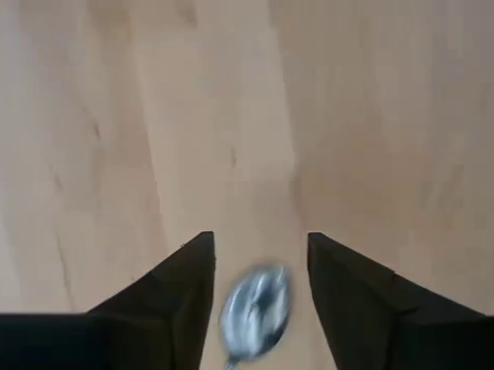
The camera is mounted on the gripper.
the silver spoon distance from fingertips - 11.3 cm
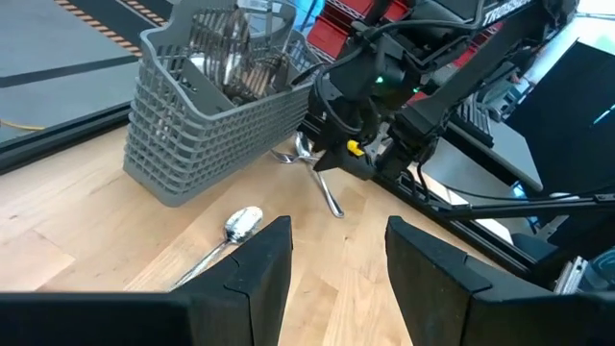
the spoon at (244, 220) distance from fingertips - 27.4 cm
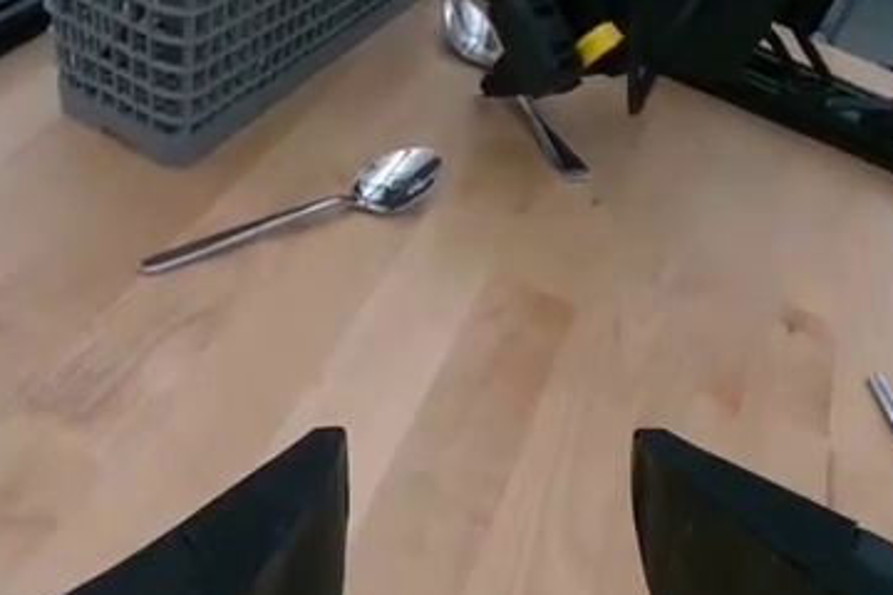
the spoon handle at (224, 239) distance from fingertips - 31.1 cm
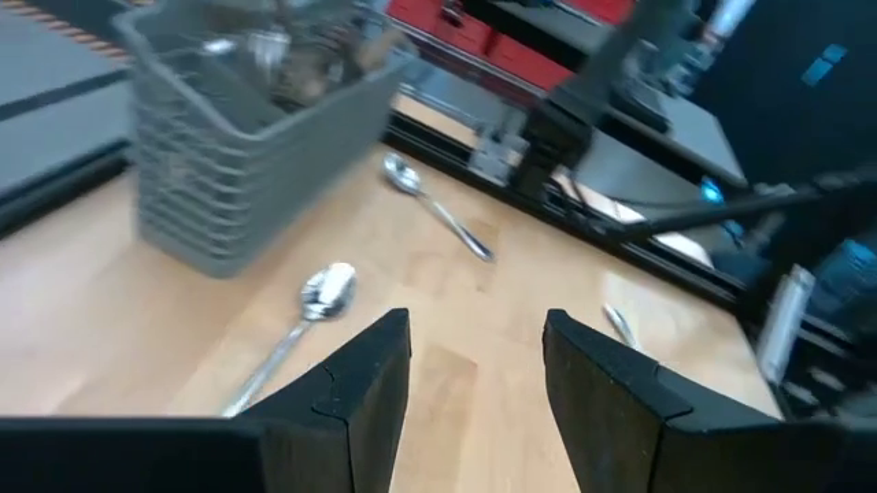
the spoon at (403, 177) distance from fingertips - 44.6 cm
